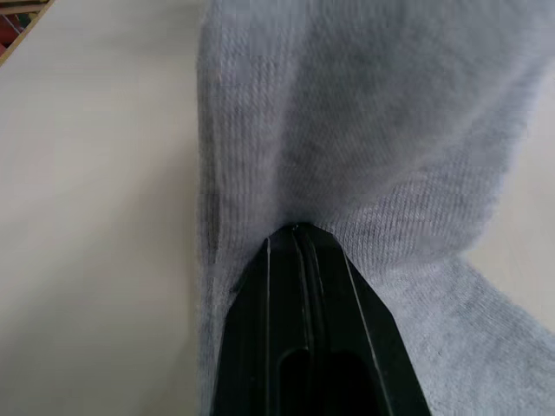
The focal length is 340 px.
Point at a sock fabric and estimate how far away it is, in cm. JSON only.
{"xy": [347, 156], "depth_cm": 7.4}
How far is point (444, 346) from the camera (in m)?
0.09
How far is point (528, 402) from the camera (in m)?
0.08
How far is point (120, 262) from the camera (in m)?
0.10
